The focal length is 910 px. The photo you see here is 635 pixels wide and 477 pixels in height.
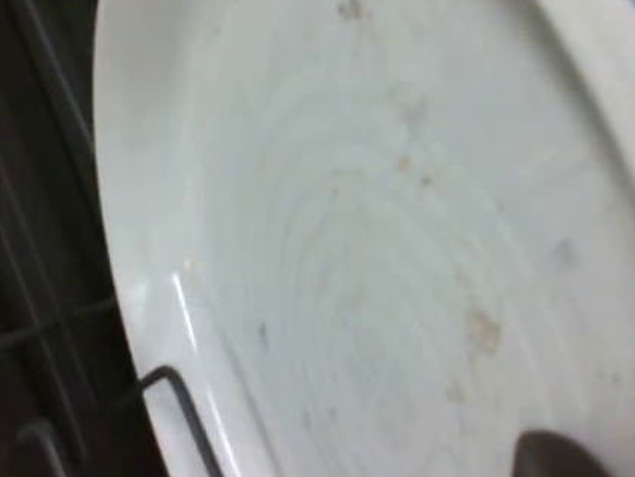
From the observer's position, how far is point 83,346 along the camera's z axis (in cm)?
28.4

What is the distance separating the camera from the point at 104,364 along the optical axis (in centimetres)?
28.4

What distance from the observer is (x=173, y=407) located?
22.3cm

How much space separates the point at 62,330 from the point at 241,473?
95 mm

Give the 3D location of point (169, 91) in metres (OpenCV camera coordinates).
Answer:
(-0.033, -0.033, 0.202)

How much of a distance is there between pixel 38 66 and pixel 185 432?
0.154m

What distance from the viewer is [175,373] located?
219mm

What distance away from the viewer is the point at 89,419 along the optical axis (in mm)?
277

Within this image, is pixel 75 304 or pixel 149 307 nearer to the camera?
pixel 149 307

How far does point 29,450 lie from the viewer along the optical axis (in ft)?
0.880

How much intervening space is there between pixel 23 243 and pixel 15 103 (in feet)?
0.165

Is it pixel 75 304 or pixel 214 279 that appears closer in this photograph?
pixel 214 279

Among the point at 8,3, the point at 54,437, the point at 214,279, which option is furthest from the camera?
the point at 8,3

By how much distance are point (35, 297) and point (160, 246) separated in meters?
0.081

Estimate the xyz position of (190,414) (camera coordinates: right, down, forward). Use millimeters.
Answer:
(-31, 43, 217)

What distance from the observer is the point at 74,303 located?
288 millimetres

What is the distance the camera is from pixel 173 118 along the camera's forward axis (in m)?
0.207

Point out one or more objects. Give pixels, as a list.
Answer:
- speckled plate [399, 224]
